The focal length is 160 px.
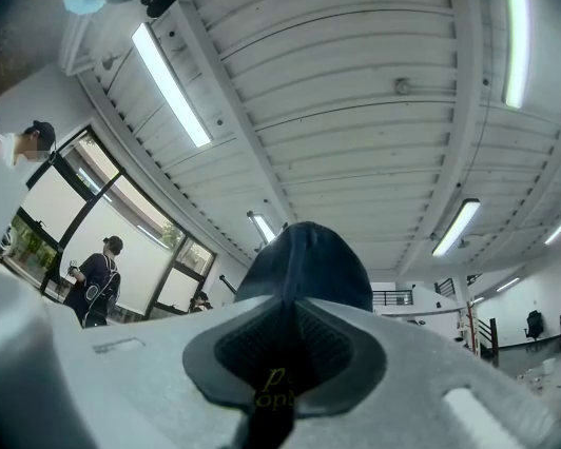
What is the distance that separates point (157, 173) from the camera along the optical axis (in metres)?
2.165

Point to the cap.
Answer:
(305, 261)

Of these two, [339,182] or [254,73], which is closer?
[254,73]

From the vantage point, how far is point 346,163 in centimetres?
147.6

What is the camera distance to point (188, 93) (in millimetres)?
1194

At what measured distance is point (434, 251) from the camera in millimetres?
1672

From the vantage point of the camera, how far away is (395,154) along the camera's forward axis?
1225 millimetres

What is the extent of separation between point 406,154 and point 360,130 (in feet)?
1.751

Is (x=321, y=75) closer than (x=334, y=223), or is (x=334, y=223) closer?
(x=321, y=75)

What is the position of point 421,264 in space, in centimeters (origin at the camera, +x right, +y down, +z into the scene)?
(284.1, 83.8, 252.1)

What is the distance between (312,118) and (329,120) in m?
0.148

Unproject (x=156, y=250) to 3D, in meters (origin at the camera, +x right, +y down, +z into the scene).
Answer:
(-2.282, 0.487, 2.545)

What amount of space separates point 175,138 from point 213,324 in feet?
7.714

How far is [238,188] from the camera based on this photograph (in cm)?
216.0

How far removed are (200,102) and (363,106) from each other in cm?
151.6

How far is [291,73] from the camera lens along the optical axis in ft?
3.125

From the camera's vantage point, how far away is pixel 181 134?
63.60 inches

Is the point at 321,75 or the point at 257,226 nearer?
the point at 321,75
